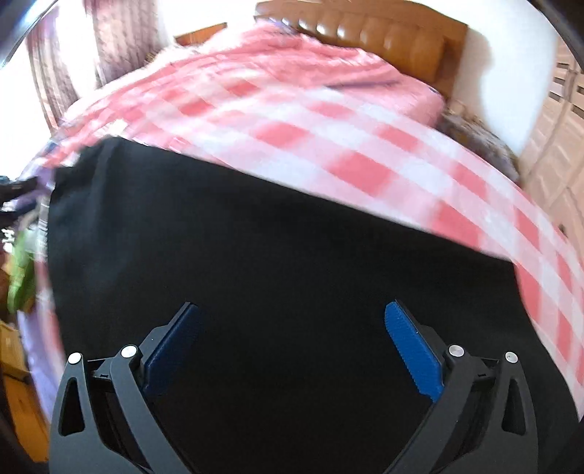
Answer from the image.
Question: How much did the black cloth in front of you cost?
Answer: I can't tell that from the photo.

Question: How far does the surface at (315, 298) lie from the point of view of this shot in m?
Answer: ~0.134 m.

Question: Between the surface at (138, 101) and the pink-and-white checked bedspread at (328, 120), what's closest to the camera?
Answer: The pink-and-white checked bedspread at (328, 120).

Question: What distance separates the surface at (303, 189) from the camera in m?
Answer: ~0.202 m.

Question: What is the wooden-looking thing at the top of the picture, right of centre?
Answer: It looks like the brown headboard of a bed.

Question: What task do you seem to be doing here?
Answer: I seem to be handling a black piece of clothing laid out on a bed, perhaps to fold it.

